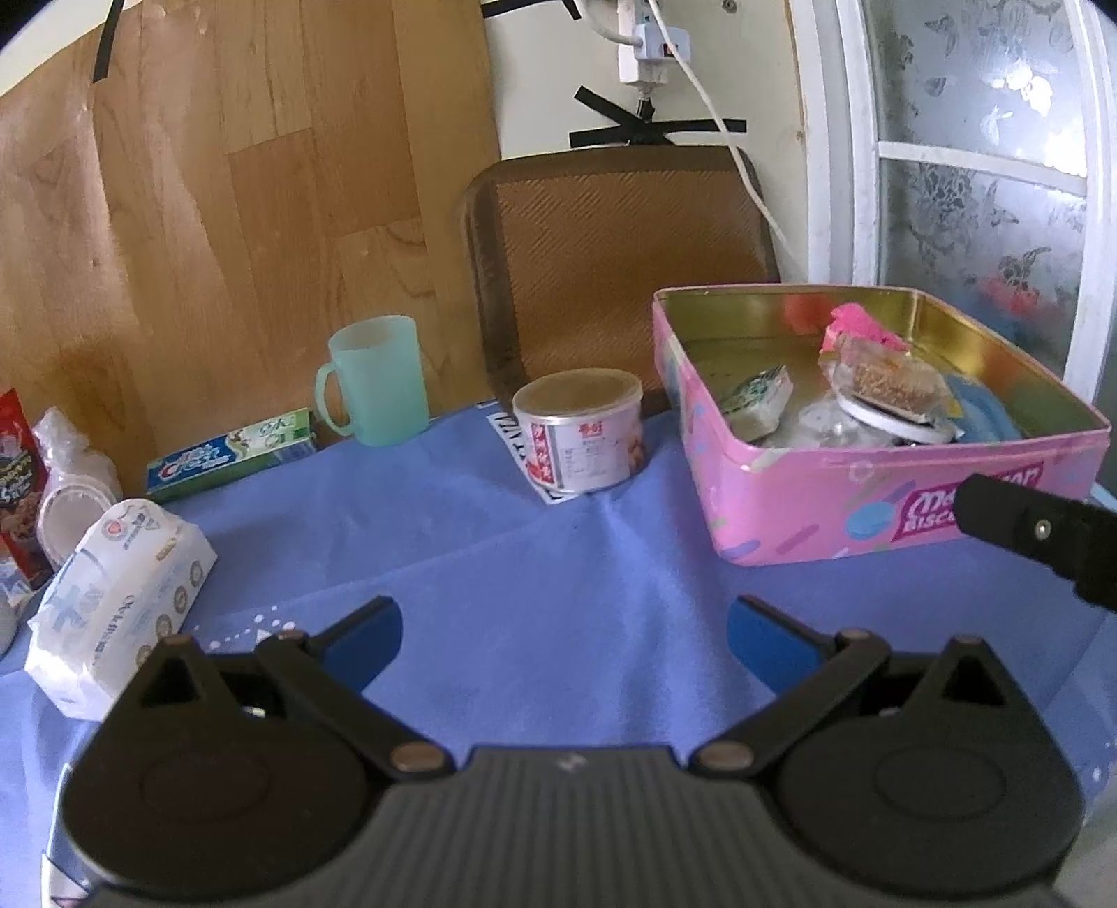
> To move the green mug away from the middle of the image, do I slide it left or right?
left
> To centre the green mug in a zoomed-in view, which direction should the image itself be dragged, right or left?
right
